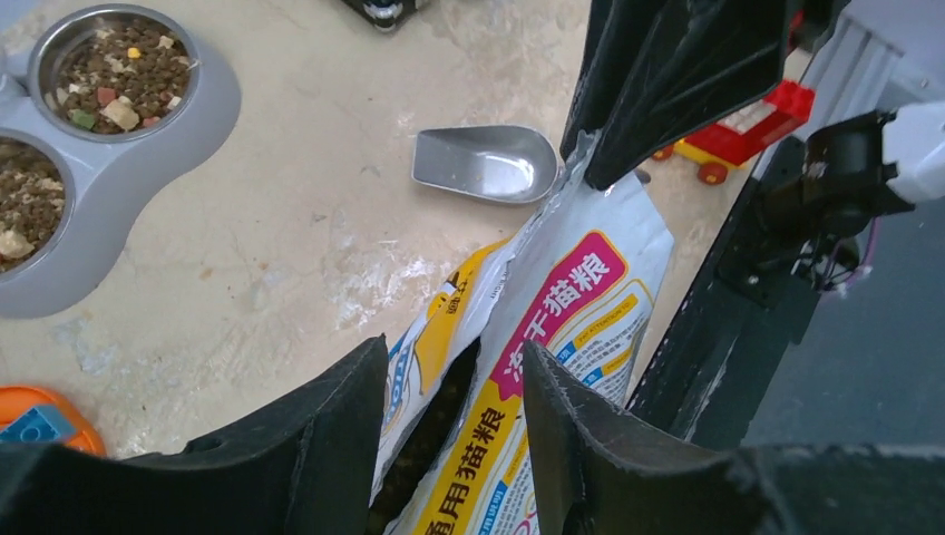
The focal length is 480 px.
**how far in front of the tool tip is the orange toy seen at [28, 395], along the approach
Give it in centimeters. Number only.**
10.2

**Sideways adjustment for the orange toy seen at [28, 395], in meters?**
0.357 left

